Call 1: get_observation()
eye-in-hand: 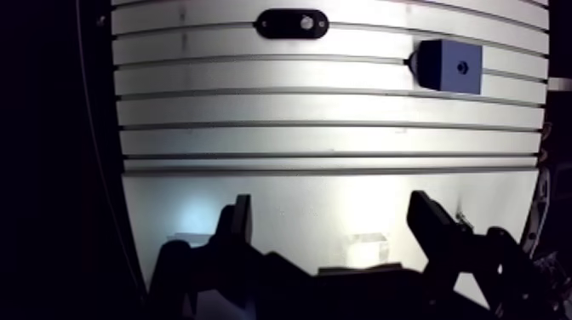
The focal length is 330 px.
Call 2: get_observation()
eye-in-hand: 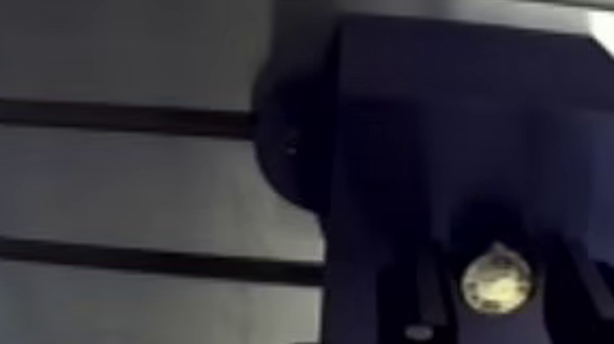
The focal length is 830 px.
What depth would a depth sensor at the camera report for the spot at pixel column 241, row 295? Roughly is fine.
272 mm.
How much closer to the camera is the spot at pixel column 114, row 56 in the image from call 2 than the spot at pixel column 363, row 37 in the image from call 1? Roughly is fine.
213 mm.
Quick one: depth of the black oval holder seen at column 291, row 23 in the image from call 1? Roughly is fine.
437 mm.
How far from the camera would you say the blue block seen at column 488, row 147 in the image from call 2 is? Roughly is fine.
170 mm.
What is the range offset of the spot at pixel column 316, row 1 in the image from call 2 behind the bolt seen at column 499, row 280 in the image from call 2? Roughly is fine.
56 mm.
